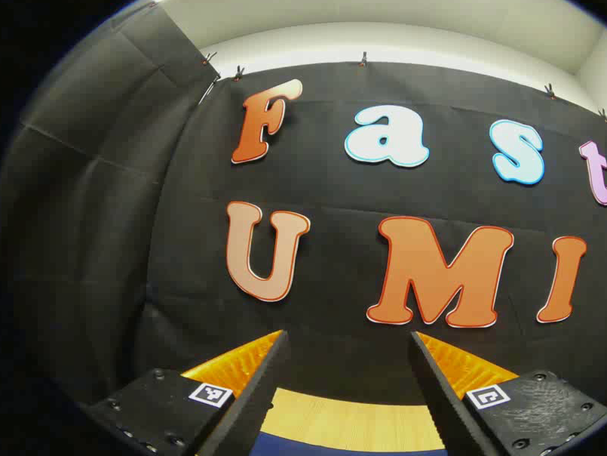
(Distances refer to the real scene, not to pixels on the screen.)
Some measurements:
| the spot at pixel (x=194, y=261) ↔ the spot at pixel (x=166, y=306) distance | 0.255 m |
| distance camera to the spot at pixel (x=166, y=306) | 0.756 m |
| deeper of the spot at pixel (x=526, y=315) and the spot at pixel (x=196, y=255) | the spot at pixel (x=196, y=255) |
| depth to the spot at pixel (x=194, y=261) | 0.742 m |
